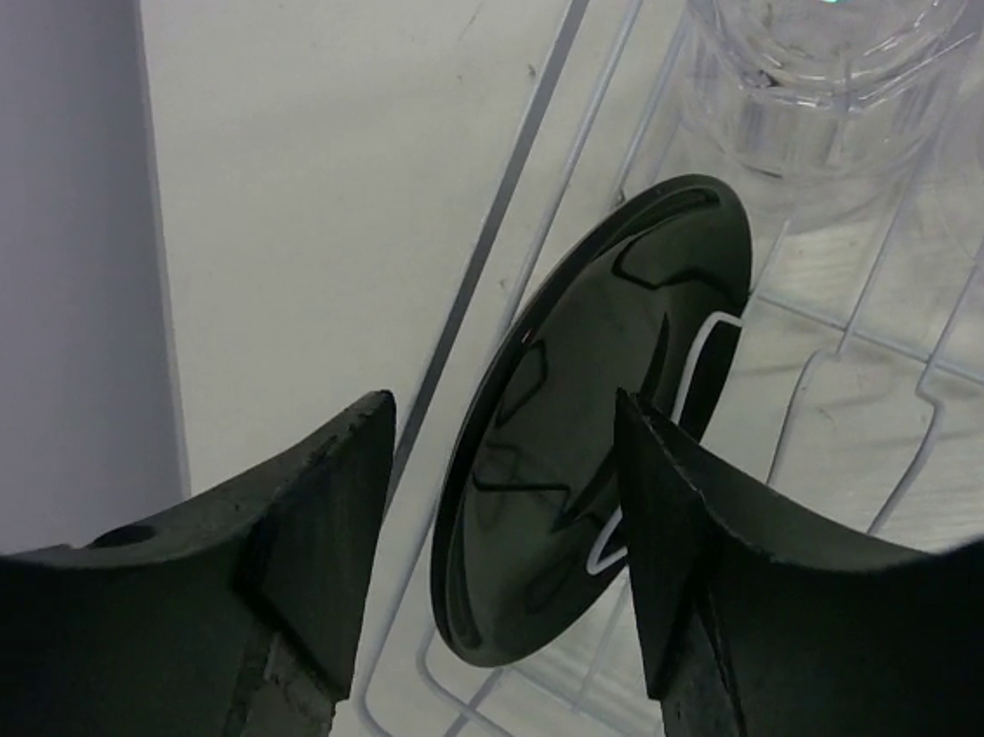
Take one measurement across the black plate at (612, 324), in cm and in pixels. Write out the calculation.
Physical span: about 13.0 cm
Edges: (464, 658), (691, 175)
Span in the image = sqrt((691 - 464)^2 + (658 - 175)^2) = 534 px
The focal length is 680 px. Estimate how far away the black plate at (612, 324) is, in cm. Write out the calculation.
Distance from the camera = focal length * physical span / span in the image = 680 * 13.0 / 534 = 16.6 cm
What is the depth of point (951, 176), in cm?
23.9
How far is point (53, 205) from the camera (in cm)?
33.2
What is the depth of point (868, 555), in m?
0.065
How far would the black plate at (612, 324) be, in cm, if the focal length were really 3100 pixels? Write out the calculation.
Distance from the camera = focal length * physical span / span in the image = 3100 * 13.0 / 534 = 75.5 cm
